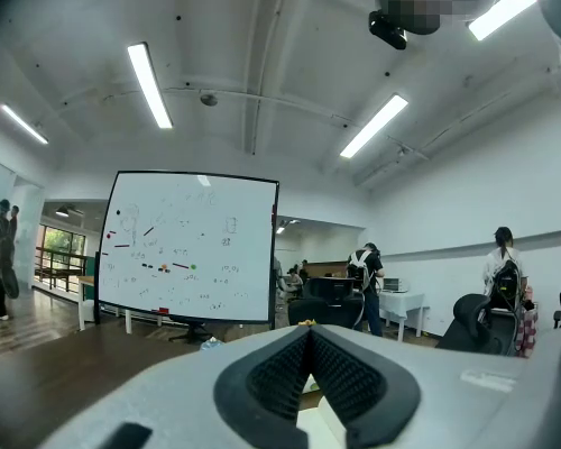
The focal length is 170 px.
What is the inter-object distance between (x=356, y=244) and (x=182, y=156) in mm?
4371

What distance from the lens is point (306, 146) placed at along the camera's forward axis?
10.426 ft

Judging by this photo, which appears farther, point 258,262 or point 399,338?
point 399,338

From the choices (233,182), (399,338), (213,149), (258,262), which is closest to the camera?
(258,262)

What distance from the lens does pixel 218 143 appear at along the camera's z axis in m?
3.29

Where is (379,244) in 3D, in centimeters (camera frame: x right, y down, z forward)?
(210.2, 38.8, 319.5)

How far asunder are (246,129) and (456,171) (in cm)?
344.4

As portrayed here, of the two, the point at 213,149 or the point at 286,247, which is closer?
the point at 213,149

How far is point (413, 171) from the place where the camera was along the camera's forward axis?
8.293ft

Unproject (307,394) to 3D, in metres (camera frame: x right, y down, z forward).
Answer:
(0.066, 0.512, 0.360)

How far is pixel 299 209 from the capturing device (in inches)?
130.10

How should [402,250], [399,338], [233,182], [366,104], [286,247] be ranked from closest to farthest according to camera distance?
[233,182] → [399,338] → [366,104] → [402,250] → [286,247]

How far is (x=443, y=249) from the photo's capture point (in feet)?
6.05

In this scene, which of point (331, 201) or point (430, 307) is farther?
point (331, 201)

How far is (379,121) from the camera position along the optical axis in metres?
1.63

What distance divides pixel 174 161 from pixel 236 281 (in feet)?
10.43

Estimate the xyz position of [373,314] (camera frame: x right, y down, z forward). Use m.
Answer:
(1.173, 1.156, 1.776)

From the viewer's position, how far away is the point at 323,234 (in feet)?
19.05

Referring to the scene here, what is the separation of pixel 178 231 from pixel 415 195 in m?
3.39

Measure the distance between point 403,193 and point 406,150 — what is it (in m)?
0.95

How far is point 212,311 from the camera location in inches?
34.25

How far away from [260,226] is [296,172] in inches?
107.37

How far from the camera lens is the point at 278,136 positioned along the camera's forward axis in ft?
9.99
